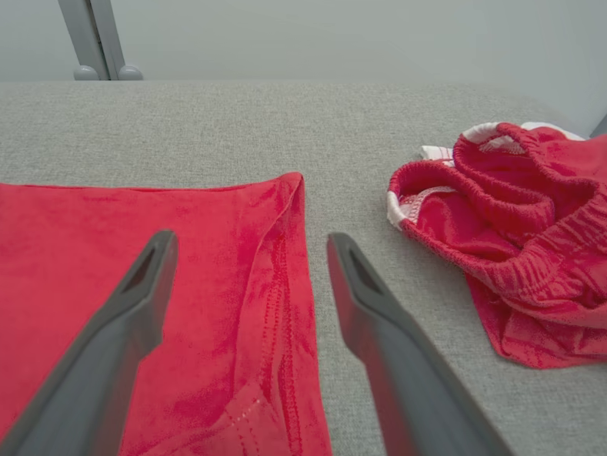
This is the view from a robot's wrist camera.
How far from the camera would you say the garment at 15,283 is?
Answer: Its depth is about 17.9 centimetres.
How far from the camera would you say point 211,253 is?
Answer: Its depth is about 20.8 centimetres.
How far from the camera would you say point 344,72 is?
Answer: Its depth is about 66.1 centimetres.
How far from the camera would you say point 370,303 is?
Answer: Its depth is about 8.5 centimetres.
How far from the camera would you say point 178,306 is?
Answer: Its depth is about 18.5 centimetres.
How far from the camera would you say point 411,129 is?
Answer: Its depth is about 32.1 centimetres.
